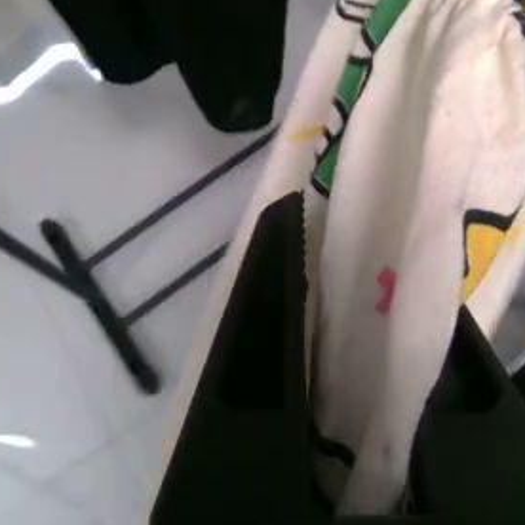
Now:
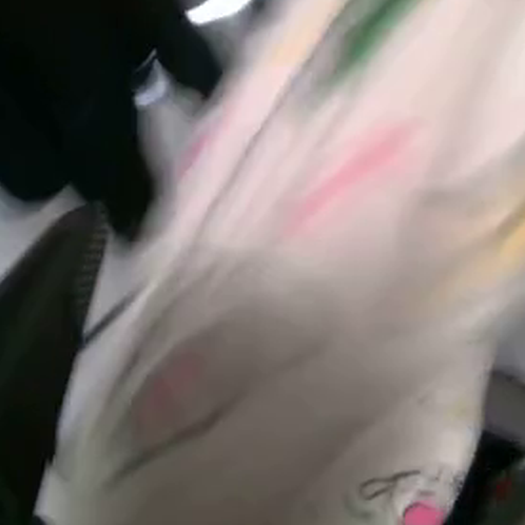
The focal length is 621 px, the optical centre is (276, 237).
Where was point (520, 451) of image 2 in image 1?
out of view
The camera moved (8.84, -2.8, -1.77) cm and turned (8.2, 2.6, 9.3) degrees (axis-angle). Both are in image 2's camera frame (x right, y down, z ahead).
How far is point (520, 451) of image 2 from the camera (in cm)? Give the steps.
Same point in image 1: out of view, so can't triangulate
Depth: about 76.4 cm
